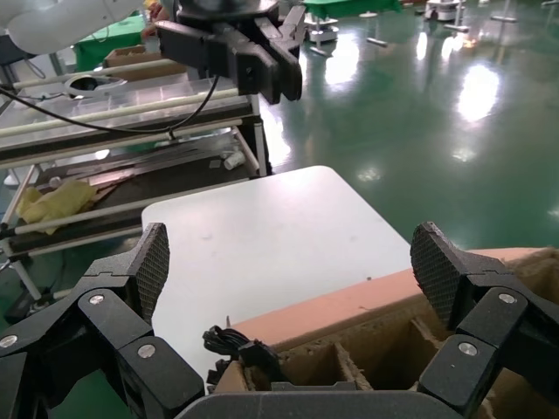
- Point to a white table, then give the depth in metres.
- 266,236, 0.94m
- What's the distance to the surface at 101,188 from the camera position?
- Approx. 1.81m.
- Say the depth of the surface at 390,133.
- Approx. 3.23m.
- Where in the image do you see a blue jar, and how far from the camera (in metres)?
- Not in frame.
